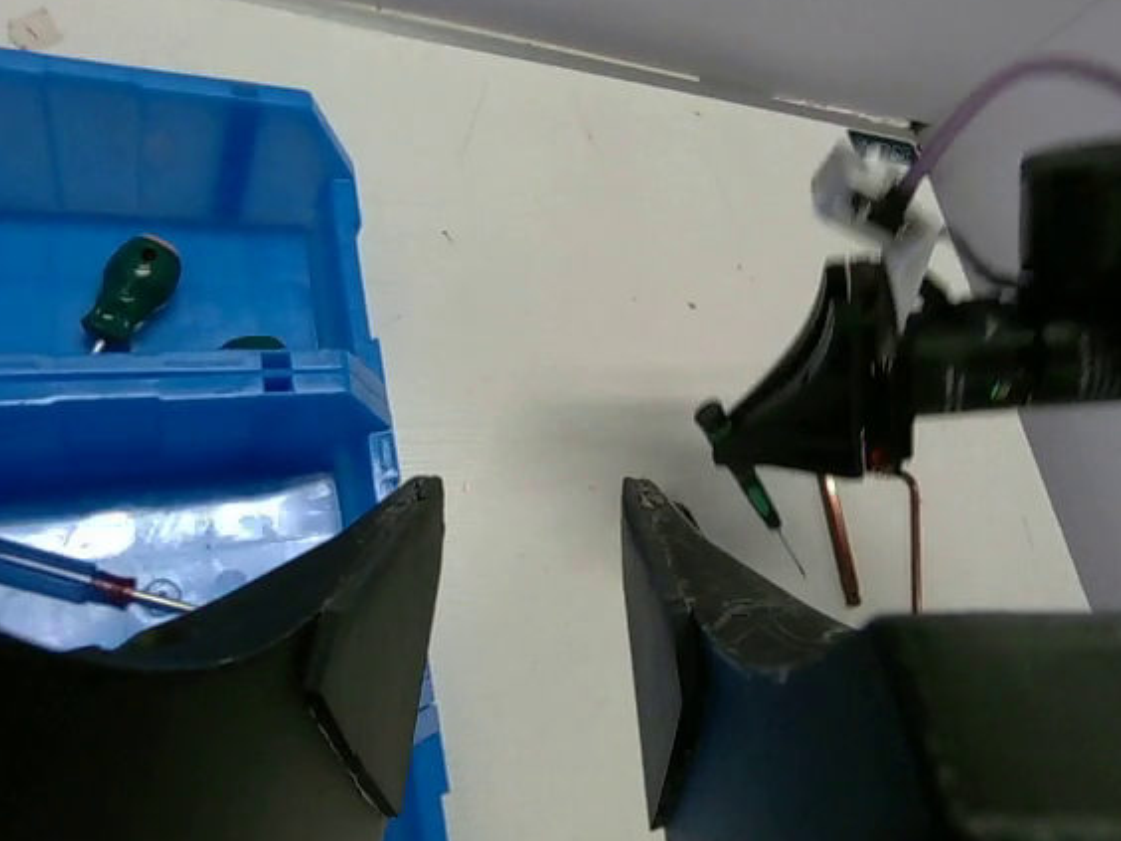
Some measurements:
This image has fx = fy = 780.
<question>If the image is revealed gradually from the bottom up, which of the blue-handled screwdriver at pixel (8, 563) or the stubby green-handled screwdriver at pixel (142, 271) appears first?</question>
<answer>the blue-handled screwdriver</answer>
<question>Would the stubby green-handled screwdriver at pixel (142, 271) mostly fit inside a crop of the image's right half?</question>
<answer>no</answer>
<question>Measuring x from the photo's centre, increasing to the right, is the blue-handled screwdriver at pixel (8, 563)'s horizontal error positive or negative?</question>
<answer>negative</answer>
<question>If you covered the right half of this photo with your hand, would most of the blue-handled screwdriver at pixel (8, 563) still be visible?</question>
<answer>yes</answer>
